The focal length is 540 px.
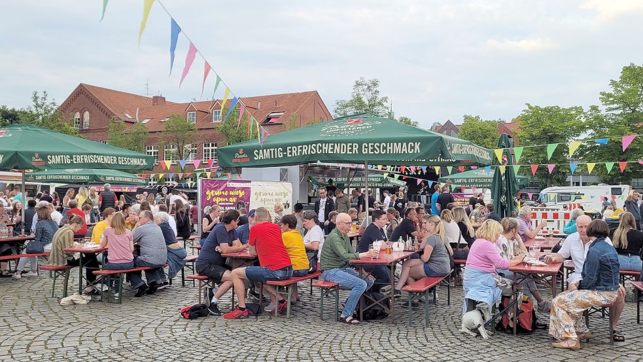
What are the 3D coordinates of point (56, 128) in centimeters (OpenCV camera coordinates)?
(-1983, -392, 4069)

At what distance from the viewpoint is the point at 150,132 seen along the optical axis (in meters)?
55.2

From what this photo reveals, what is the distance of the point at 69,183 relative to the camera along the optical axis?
101 feet

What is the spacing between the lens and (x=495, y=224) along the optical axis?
6.62 meters

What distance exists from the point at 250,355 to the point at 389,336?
172 centimetres

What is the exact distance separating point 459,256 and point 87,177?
1964 cm

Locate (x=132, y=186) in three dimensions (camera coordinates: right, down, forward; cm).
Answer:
(-1258, 35, 3616)

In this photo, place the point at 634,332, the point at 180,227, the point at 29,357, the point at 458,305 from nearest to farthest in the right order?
1. the point at 29,357
2. the point at 634,332
3. the point at 458,305
4. the point at 180,227

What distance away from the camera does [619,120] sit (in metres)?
35.8

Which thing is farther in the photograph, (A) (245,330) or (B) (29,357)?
(A) (245,330)

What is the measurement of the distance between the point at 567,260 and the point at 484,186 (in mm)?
17627

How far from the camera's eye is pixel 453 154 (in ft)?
25.0

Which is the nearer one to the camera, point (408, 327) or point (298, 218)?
point (408, 327)

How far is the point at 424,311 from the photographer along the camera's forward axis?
7.44 meters

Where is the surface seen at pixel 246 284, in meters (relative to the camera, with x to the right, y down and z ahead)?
(-1.07, 1.46, 7.70)

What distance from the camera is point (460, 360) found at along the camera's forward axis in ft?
17.9

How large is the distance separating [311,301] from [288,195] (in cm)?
960

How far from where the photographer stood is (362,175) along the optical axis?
24.6m

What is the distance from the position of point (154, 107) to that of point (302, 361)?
60.0 meters

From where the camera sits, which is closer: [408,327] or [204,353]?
[204,353]

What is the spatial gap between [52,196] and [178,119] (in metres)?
21.3

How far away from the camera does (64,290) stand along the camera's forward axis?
8.40 meters

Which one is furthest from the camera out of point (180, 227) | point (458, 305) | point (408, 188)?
point (408, 188)
